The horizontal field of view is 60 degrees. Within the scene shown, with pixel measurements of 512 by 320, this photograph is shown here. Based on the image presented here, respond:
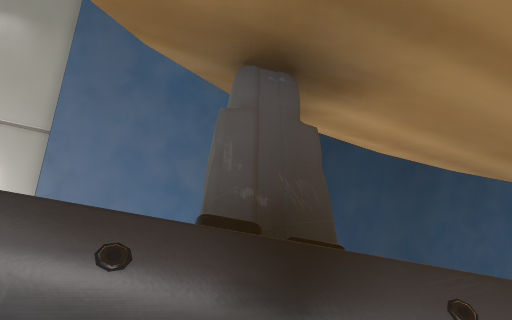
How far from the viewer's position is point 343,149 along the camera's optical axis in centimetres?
84.6

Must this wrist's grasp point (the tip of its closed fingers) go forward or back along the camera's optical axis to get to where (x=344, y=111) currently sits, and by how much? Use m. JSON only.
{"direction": "forward", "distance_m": 0.026}

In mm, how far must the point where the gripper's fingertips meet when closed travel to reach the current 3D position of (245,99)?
26

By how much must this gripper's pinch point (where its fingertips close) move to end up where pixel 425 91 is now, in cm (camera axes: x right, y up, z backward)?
(5.2, 0.0, 0.9)

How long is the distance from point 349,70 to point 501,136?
8.1 centimetres

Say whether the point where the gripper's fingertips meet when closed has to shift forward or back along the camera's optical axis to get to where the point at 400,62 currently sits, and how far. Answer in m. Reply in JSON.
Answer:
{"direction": "back", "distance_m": 0.027}

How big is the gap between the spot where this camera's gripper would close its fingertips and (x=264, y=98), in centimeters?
2.2

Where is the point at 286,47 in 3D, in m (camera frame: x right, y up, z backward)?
(0.009, 0.032, -0.126)

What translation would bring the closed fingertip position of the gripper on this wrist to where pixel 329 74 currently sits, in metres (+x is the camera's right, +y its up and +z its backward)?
(0.021, 0.005, 0.010)

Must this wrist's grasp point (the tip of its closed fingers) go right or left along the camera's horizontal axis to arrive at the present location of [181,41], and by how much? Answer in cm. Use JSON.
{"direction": "left", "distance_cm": 2.4}

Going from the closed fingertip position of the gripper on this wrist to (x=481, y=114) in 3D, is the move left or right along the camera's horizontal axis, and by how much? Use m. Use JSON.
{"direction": "right", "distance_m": 0.076}

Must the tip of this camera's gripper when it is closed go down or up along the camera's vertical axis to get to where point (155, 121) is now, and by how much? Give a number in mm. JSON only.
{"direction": "up", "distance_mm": 41}

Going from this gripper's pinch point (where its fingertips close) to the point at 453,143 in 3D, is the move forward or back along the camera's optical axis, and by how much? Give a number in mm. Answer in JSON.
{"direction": "forward", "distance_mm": 46}

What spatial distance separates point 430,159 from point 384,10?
15.5cm

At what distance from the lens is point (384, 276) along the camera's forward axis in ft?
0.222

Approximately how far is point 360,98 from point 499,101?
4.4 cm

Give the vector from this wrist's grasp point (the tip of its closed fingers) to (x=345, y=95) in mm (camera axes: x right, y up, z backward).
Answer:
(30, 1, -7)

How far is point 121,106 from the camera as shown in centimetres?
71.4

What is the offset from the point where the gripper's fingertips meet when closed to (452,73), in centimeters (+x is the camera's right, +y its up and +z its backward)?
(5.3, 0.2, 2.6)

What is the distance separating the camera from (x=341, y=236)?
0.827 meters
